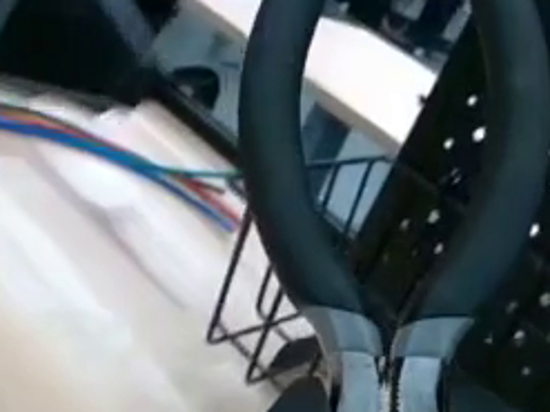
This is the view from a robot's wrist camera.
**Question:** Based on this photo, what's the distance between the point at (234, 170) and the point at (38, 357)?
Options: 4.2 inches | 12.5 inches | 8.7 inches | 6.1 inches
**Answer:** 12.5 inches

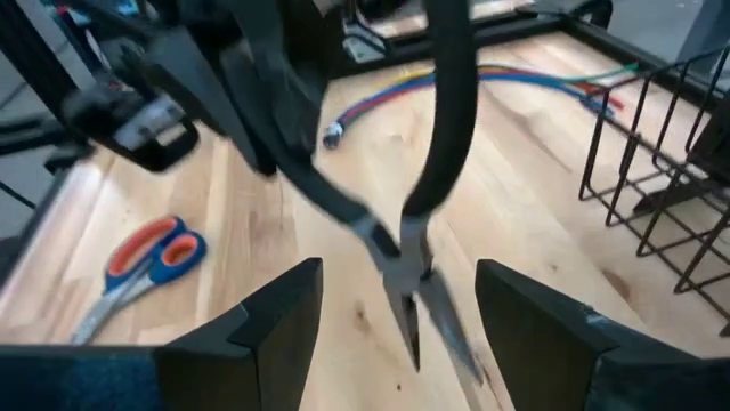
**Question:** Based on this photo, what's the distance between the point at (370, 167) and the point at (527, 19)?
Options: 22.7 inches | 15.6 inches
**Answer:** 15.6 inches

